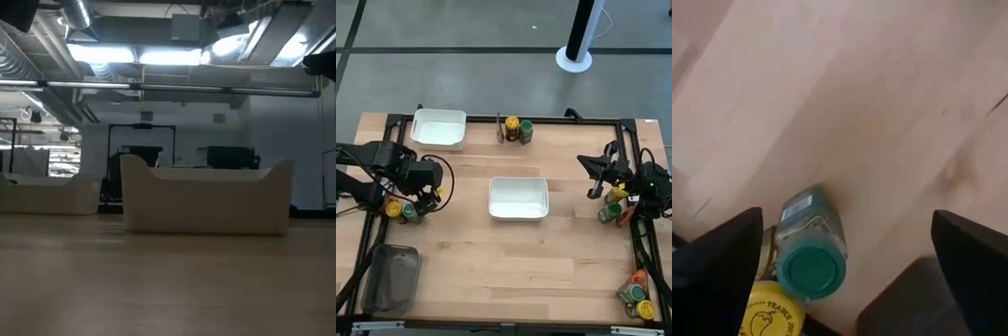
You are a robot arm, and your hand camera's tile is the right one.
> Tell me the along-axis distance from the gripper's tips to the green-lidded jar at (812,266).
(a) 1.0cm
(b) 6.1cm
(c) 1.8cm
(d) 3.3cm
b
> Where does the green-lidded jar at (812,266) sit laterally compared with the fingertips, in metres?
0.011m to the left
